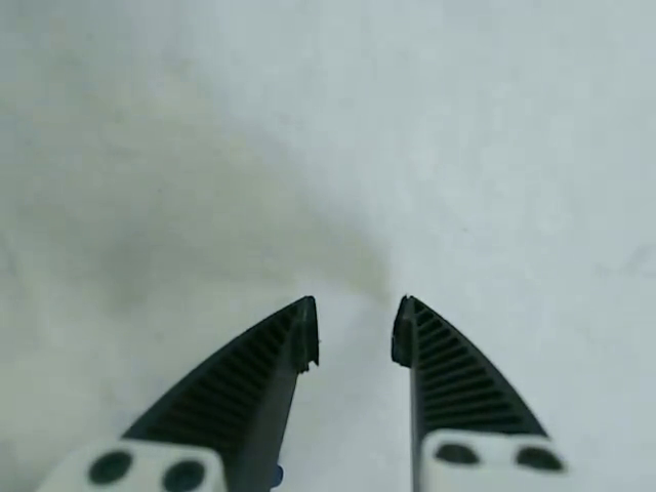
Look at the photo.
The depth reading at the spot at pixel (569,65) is 0.107 metres.
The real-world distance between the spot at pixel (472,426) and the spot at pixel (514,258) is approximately 0.058 metres.
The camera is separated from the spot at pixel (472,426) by 0.083 metres.
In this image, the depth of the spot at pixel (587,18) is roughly 0.103 metres.
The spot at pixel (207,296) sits 0.135 metres from the camera.
